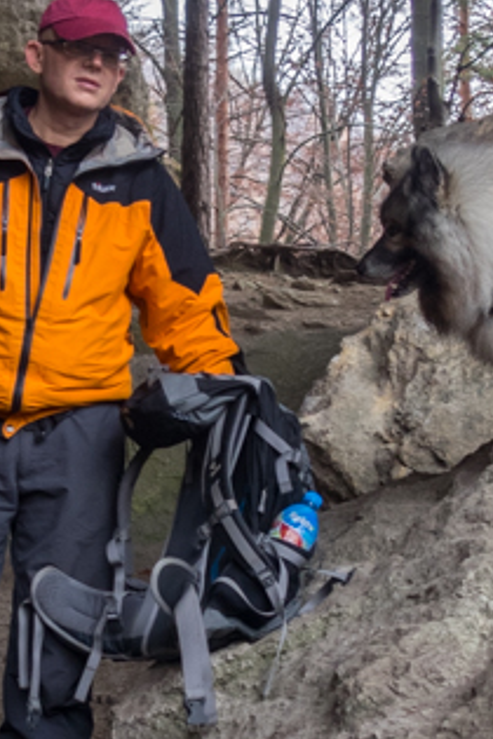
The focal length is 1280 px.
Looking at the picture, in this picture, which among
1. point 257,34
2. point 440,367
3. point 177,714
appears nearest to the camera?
point 177,714

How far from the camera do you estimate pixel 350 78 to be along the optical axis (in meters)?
17.0

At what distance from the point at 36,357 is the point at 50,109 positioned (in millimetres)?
674

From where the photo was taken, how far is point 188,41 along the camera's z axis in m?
10.5

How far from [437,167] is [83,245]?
104cm

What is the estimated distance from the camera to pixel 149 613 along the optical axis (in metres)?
3.16

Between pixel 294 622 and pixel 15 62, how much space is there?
910 cm

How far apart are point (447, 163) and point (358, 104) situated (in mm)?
12797

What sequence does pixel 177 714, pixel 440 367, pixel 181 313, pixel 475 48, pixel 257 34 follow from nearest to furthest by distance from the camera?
1. pixel 177 714
2. pixel 181 313
3. pixel 440 367
4. pixel 257 34
5. pixel 475 48

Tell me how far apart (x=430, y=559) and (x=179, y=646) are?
0.62m

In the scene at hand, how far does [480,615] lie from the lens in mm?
2710

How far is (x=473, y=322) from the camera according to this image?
12.3ft

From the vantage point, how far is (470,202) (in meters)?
3.67

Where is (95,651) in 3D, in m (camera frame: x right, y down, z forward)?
(-0.39, 0.72, 3.33)

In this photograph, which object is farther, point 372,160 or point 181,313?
point 372,160

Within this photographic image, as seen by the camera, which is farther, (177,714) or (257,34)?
(257,34)

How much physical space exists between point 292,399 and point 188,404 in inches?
155

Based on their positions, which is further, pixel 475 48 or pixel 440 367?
pixel 475 48

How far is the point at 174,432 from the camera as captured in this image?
3.27 metres

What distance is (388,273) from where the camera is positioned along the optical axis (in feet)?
12.4

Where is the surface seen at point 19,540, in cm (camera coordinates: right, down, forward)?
(-62, 46, 350)

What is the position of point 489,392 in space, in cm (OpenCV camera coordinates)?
(99, 9, 526)

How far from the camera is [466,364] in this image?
532cm
